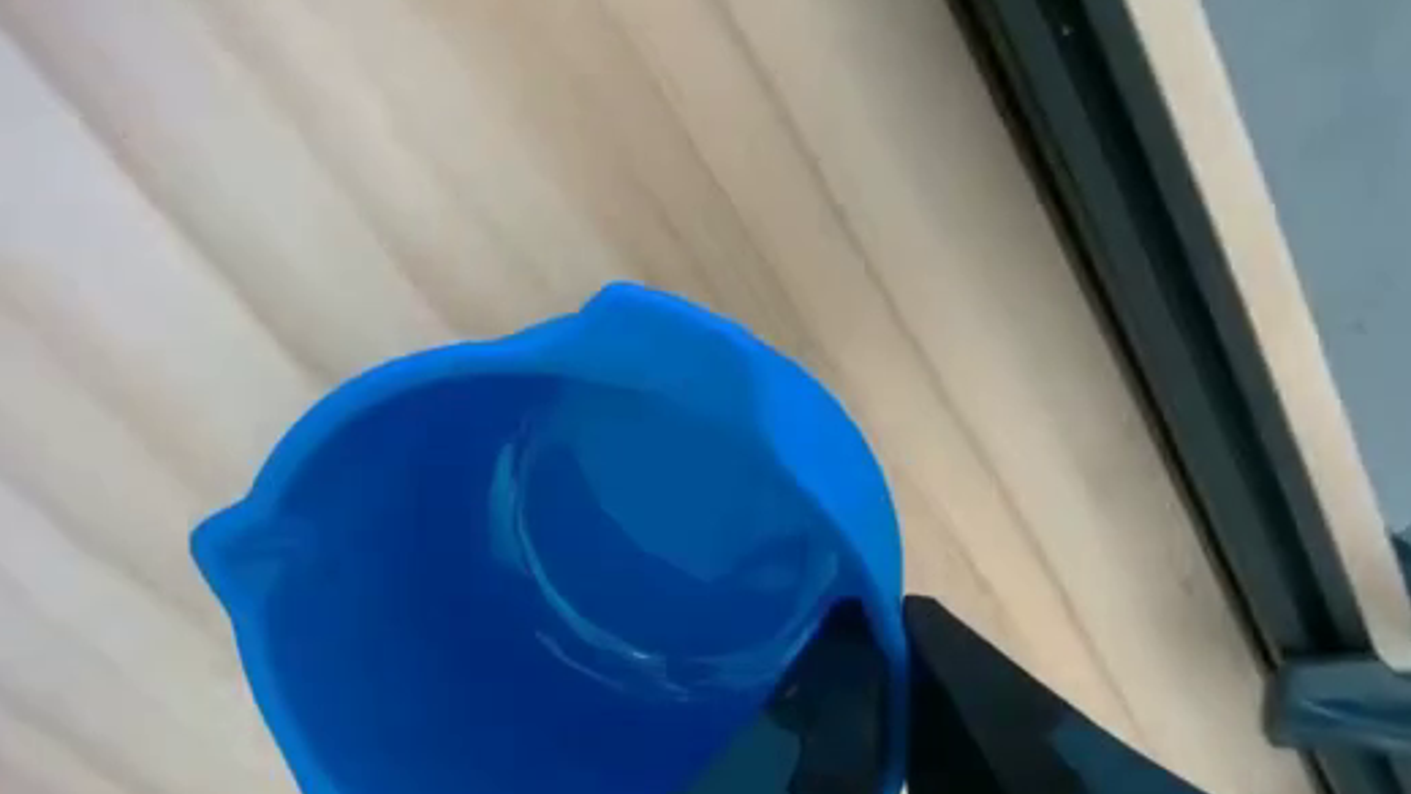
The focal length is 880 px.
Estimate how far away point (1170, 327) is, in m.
0.171
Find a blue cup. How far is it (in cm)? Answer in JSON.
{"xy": [542, 545], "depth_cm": 13.7}
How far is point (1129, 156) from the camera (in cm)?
15.8
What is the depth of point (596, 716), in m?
0.135
